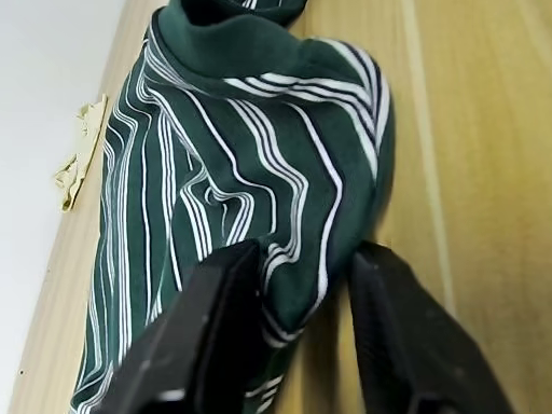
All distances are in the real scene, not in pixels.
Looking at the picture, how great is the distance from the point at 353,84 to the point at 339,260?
58 mm

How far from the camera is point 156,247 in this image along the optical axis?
0.669 feet

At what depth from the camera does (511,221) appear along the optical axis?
75 mm

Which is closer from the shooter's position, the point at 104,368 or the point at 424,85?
the point at 424,85

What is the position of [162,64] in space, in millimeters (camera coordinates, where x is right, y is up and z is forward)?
(-54, 69, 161)

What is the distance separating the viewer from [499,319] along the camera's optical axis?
7.3 centimetres

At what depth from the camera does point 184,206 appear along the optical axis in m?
0.172

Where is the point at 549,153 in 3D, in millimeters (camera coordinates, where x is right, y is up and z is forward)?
(65, 13, 74)

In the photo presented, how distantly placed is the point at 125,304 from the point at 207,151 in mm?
120

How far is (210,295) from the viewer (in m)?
0.068

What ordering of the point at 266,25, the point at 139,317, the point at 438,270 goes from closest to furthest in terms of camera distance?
1. the point at 438,270
2. the point at 266,25
3. the point at 139,317

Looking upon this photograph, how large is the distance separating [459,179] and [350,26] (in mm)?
89

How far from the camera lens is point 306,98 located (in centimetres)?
11.4

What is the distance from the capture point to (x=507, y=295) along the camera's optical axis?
0.239 ft

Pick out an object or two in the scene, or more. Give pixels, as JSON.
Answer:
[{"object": "white wall", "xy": [18, 58]}, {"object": "yellowish scrap", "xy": [79, 151]}]

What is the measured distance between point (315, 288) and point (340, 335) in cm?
2.3

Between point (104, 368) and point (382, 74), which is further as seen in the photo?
point (104, 368)

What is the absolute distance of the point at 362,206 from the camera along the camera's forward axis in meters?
0.090
